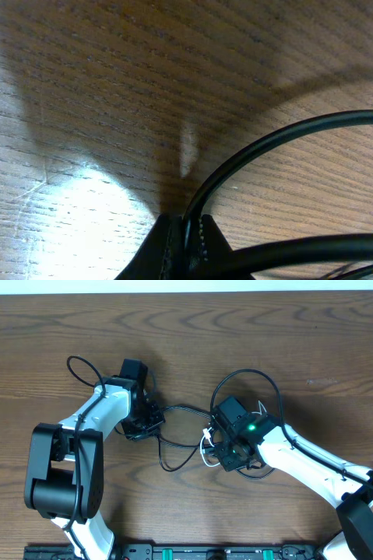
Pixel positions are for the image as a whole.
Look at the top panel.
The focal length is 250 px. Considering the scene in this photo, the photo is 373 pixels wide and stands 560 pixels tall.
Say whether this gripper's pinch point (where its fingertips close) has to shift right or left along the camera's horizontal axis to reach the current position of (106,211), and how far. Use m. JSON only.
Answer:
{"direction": "left", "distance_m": 0.028}

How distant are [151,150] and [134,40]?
3.3cm

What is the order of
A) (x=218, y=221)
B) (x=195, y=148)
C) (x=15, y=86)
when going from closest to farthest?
(x=15, y=86) < (x=195, y=148) < (x=218, y=221)

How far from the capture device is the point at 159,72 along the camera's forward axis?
0.217 ft

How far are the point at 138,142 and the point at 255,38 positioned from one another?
0.04m

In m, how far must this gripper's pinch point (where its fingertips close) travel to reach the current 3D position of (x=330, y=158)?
0.06

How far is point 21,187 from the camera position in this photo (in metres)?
0.08

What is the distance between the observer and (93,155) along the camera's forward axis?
75 mm

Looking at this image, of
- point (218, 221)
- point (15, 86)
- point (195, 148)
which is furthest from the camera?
point (218, 221)

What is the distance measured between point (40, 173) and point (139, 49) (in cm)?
4.7

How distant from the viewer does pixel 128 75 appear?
65mm

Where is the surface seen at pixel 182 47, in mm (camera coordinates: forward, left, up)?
(64, 1, 23)

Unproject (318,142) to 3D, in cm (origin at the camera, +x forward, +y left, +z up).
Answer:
(9.2, -4.8, -0.1)

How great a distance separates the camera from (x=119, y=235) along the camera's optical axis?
0.317 ft

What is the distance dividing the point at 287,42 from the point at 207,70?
0.02m

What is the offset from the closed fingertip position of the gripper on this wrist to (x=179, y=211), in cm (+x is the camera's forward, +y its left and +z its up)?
(0.2, 0.2, 0.6)

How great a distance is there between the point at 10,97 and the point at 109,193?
4.1 cm

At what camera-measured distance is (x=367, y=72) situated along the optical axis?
0.261ft

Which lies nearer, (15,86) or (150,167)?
(15,86)

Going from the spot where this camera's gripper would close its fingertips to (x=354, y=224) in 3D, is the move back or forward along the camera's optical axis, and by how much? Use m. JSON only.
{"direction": "forward", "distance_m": 0.035}

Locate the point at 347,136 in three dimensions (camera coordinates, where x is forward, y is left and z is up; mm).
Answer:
(93, -60, 1)

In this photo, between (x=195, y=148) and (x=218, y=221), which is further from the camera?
(x=218, y=221)

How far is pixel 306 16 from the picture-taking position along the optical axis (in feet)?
0.22

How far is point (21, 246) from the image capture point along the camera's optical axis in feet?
0.29

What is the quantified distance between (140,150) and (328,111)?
2.51 inches

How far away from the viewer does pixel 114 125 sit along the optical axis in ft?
0.23
